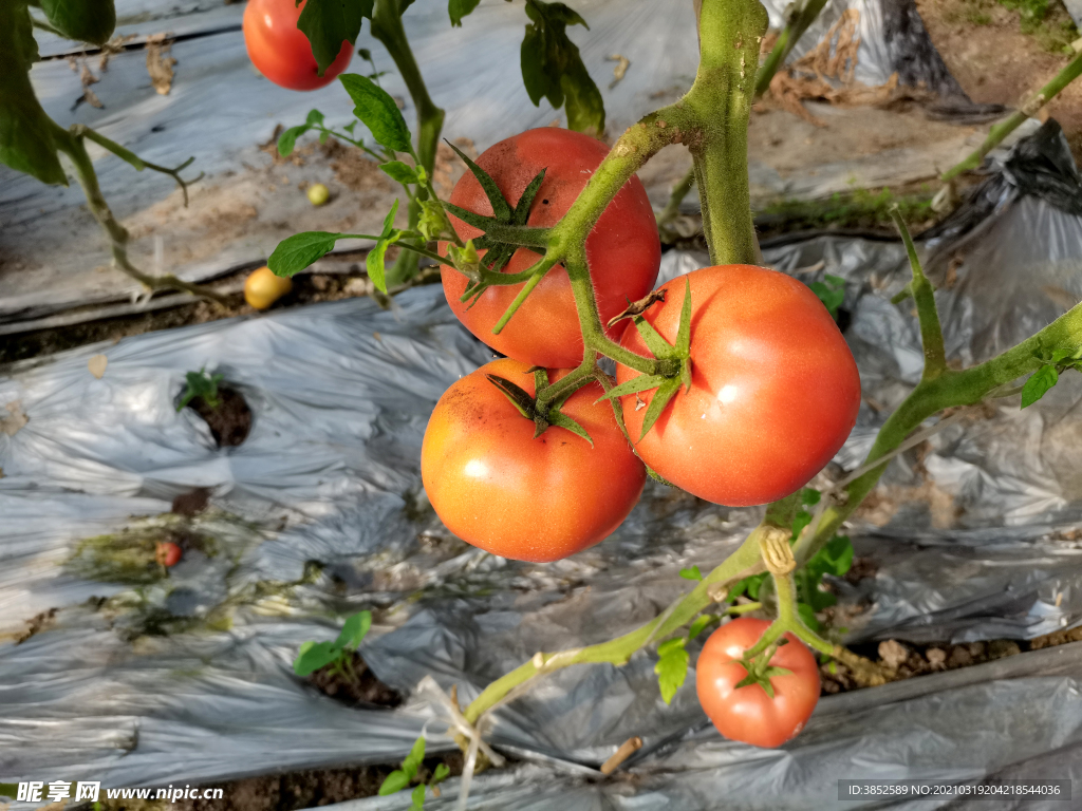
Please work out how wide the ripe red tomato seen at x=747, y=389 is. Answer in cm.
8 cm.
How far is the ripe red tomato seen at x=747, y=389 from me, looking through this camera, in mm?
242 mm.
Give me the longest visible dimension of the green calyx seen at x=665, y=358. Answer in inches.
2 in.
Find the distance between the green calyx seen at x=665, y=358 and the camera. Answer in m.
0.25 m.
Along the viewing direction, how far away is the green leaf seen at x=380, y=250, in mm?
240 mm.
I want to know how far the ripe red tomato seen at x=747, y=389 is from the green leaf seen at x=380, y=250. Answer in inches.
5 in.
